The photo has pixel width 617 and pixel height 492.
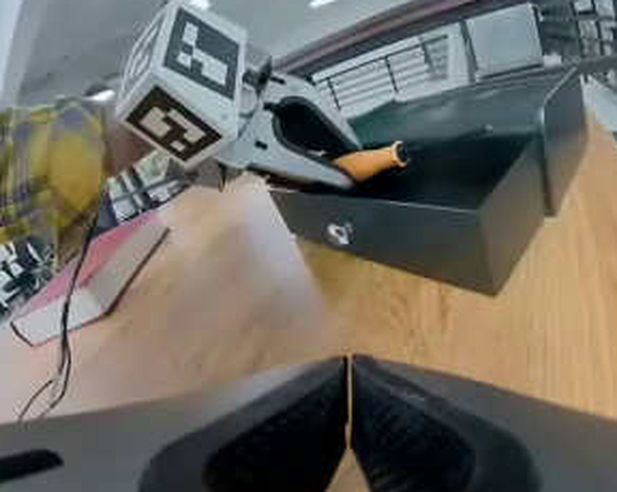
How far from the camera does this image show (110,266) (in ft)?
1.40

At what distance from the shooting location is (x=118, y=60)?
4.45 m

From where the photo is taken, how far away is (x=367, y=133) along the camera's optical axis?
326mm

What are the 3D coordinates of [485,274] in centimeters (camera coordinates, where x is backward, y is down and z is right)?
(-16.1, 1.8, 9.5)

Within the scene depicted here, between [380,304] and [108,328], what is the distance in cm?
32.3

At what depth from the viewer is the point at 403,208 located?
0.18 metres

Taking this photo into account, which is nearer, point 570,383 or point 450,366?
point 570,383

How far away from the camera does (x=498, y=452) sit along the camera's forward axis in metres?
0.05

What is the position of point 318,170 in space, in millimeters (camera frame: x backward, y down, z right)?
(-258, -61, 7)

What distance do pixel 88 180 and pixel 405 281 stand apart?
253 mm

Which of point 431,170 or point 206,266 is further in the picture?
point 206,266

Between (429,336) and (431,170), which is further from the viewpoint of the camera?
(431,170)

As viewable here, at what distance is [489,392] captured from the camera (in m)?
0.07

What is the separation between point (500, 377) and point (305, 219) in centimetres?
21.1

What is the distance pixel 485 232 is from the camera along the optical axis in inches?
5.72

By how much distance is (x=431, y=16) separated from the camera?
549 mm

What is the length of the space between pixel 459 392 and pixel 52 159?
0.29 meters

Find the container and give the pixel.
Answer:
[453,200]
